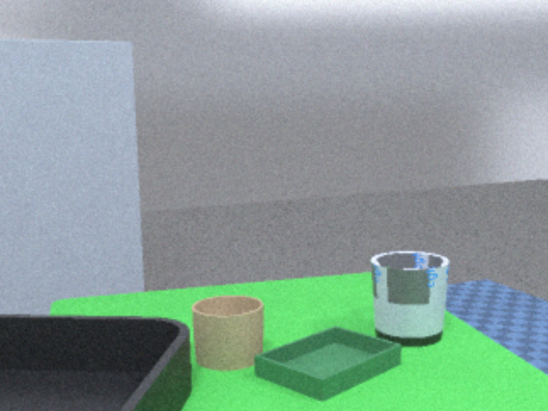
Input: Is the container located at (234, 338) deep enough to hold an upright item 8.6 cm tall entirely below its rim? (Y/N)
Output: N
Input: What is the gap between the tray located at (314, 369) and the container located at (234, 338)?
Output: approx. 1.7 cm
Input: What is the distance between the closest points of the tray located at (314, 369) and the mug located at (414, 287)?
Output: approx. 3.1 cm
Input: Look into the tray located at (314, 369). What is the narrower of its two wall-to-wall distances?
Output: approx. 7.1 cm
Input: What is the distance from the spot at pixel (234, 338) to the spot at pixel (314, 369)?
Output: approx. 7.2 cm
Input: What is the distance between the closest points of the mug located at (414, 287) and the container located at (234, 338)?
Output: approx. 10.9 cm
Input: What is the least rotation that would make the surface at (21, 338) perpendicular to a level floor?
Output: approx. 0°
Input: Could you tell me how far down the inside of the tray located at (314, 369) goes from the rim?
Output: approx. 1.5 cm
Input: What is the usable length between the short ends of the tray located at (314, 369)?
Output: approx. 9.6 cm
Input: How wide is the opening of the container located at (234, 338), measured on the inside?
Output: approx. 5.8 cm
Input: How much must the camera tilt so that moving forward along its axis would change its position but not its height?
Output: approx. 9°
